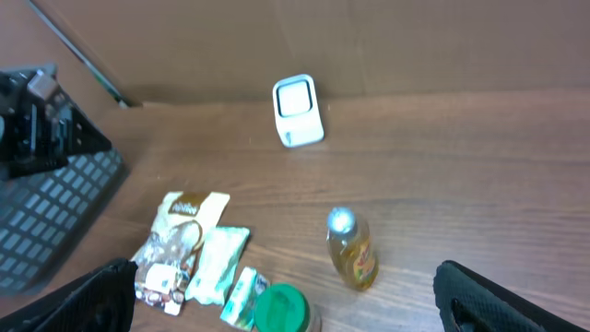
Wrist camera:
The white barcode scanner is fixed. To meet it, should the bottle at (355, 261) go farther from the camera or closer to the camera? Reply with one of those two words. -> farther
To move the teal packet at (253, 284) onto the spot where the PanTree snack bag at (189, 210) is, which way and how far in camera left/right, up/down and forward/back? -> 14.4 centimetres left; 8.0 centimetres up; 15.7 centimetres forward
If the PanTree snack bag at (189, 210) stays put, which way does the bottle go to reach it, right or left? -> left
Would the white barcode scanner turn out narrow enough for fingers spreading to 6.5 centimetres? -> no
In the wrist camera image, does the white barcode scanner need to be moved right or left to be at the PanTree snack bag at (189, 210)? -> left
Which way does the white barcode scanner have to go in the picture to reach the teal packet? Up or down? -> down
